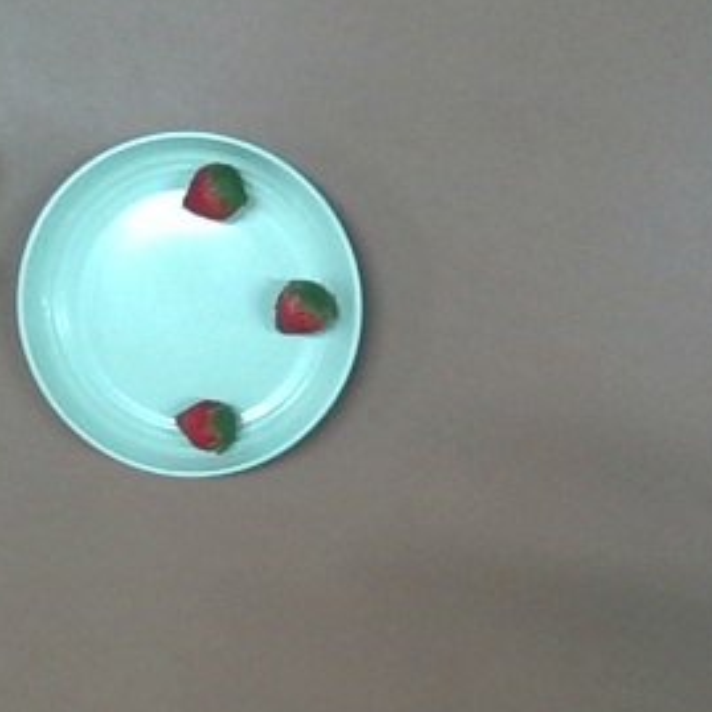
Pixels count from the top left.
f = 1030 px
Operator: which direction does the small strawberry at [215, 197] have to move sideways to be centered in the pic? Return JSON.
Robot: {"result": "right"}
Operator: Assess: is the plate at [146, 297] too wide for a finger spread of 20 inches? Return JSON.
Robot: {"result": false}
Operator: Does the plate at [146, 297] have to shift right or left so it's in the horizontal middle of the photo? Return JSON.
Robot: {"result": "right"}
